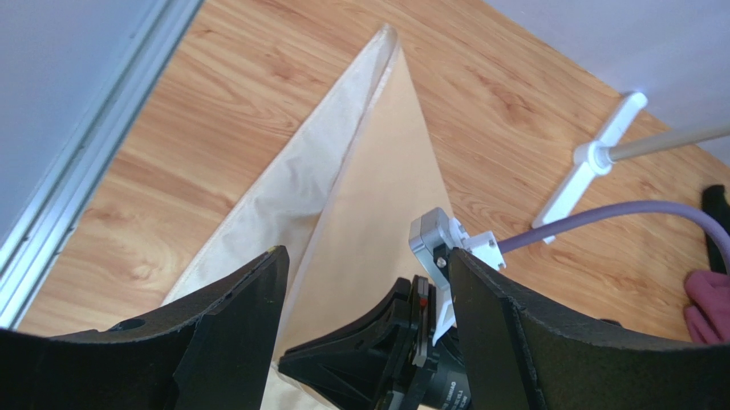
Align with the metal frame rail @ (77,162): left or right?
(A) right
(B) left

(B) left

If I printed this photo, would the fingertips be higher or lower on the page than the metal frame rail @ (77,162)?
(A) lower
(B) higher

(A) lower

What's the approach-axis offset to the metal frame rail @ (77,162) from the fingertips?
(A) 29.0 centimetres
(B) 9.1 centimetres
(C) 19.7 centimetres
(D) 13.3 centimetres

(C) 19.7 centimetres

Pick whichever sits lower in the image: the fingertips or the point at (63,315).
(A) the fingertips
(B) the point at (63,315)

(B) the point at (63,315)

